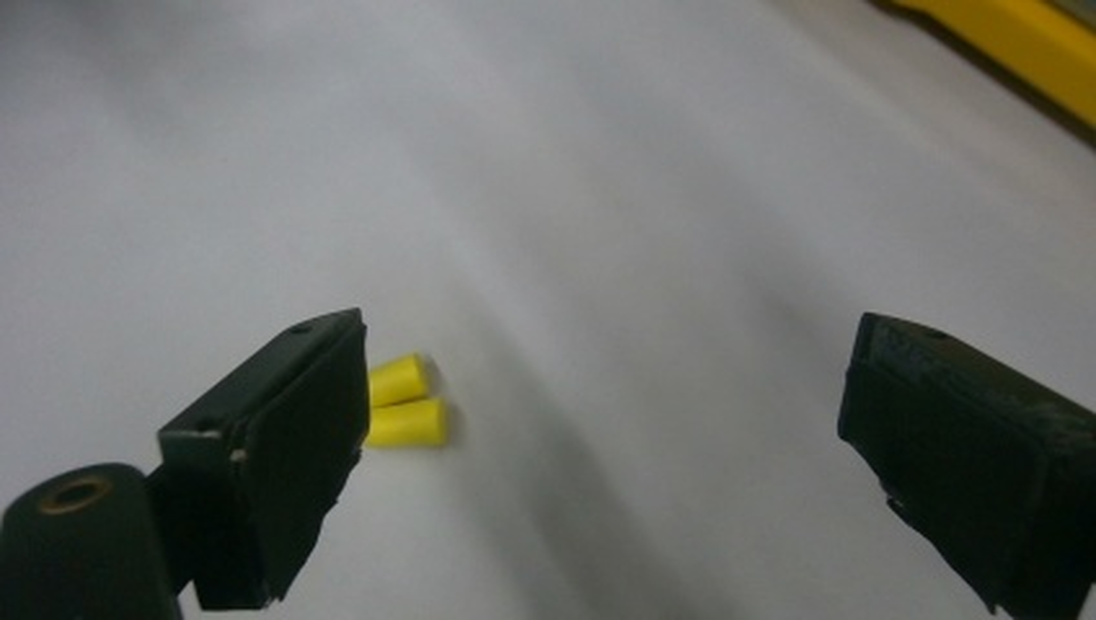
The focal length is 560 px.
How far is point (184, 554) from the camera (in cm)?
6.5
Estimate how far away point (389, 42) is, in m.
0.213
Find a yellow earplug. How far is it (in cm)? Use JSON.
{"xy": [409, 424], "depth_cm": 15.0}
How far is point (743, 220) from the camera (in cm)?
18.1
